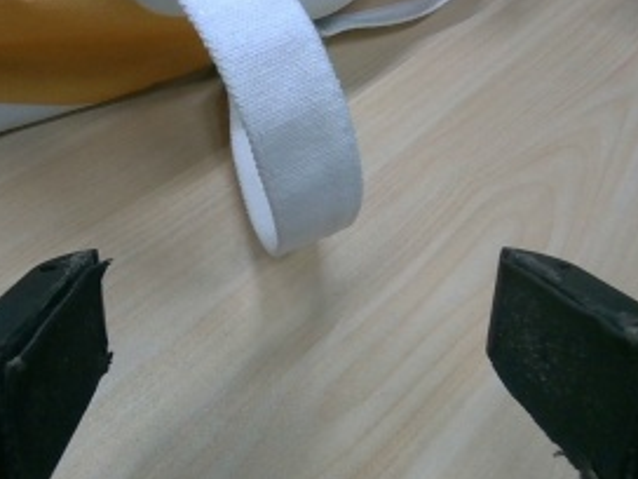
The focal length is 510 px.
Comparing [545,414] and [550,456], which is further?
[550,456]

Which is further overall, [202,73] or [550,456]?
[202,73]

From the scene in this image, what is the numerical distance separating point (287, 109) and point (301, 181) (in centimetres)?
1.6

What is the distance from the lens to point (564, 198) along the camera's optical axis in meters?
0.199

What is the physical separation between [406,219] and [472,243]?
0.075ft

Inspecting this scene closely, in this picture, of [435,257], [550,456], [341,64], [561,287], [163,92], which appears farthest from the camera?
[341,64]

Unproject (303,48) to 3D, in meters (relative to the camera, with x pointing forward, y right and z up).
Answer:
(0.103, -0.003, 0.039)

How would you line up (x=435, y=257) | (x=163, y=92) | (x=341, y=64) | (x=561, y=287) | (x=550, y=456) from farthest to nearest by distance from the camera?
(x=341, y=64) > (x=163, y=92) > (x=435, y=257) > (x=550, y=456) > (x=561, y=287)

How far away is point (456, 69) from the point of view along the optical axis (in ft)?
0.773

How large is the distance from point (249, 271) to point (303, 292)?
0.057 feet

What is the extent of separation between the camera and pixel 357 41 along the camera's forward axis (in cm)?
23.6

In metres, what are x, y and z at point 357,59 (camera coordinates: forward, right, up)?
(0.227, 0.016, 0.079)

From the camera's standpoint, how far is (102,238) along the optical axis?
150 mm

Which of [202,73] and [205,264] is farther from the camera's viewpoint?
[202,73]

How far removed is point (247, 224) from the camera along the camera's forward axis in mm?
164

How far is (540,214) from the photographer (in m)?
0.192

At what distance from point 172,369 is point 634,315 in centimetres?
10.2

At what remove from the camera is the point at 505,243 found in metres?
0.180

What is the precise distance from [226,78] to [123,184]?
81 mm

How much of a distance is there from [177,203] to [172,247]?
18mm

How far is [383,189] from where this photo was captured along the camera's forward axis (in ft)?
0.604

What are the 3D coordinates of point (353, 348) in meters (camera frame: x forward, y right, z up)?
(0.146, 0.009, -0.031)

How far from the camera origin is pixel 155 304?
0.141 metres
